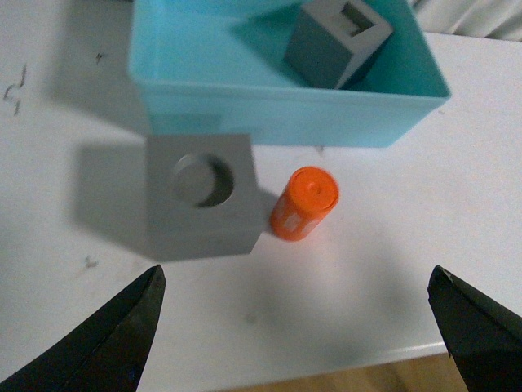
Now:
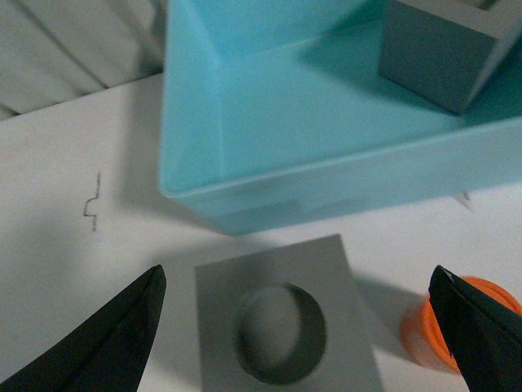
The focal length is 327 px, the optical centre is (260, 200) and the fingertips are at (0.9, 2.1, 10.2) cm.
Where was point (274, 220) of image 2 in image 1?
[200, 130]
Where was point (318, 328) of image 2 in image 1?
[227, 183]
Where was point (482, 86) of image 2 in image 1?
[343, 84]
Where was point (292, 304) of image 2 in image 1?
[211, 172]
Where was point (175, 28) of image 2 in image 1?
out of view
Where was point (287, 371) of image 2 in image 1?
[206, 204]
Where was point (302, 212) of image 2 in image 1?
[219, 129]
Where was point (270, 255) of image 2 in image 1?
[204, 137]
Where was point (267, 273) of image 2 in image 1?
[200, 146]
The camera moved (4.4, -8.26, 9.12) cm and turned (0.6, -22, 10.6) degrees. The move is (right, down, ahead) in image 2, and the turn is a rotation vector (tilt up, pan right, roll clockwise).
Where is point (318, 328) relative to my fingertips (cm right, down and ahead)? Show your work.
Same point in image 1: (227, 183)
Lens distortion: small
With the camera's turn undone = (227, 183) rotated by (-0.6, 22, -10.6) degrees = (352, 181)
Disparity in y = 181 − 328 = -147 px
Pixels from centre = 181 − 200 = -19 px
Depth = (focal length × move down − pixels from centre × move ahead) ÷ disparity = (327 × (-8.26) − (-19) × 9.12) ÷ (-147) = (-2701.02 − (-173.28)) ÷ (-147) = -2527.74 ÷ (-147) = 17.2 cm
Right of the camera = (x − centre x) × depth ÷ focal length = (318 − 260) × 17.2 ÷ 327 = 3.1 cm
Down from the camera = (y − centre y) × depth ÷ focal length = (328 − 200) × 17.2 ÷ 327 = 6.7 cm
From the fingertips = (right, down, depth) − fingertips = (3.1, 6.7, 17.2) − (0.9, 2.1, 10.2) = (2.2, 4.6, 7.0) cm
Between the fingers? no
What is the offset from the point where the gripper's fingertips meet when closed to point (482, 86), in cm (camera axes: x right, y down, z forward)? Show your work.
Same point in image 1: (343, 84)
Lens distortion: small
With the camera's turn undone = (343, 84) rotated by (-0.6, 22, -10.6) degrees = (469, 38)
Disparity in y = 38 − 86 = -48 px
Pixels from centre = 38 − 200 = -162 px
Depth = (focal length × move down − pixels from centre × move ahead) ÷ disparity = (327 × (-8.26) − (-162) × 9.12) ÷ (-48) = (-2701.02 − (-1477.44)) ÷ (-48) = -1223.58 ÷ (-48) = 25.5 cm
Right of the camera ≈ 17.6 cm
Down from the camera ≈ -9.0 cm
From the fingertips = (right, down, depth) − fingertips = (17.6, -9.0, 25.5) − (0.9, 2.1, 10.2) = (16.7, -11.1, 15.3) cm
Between the fingers? no
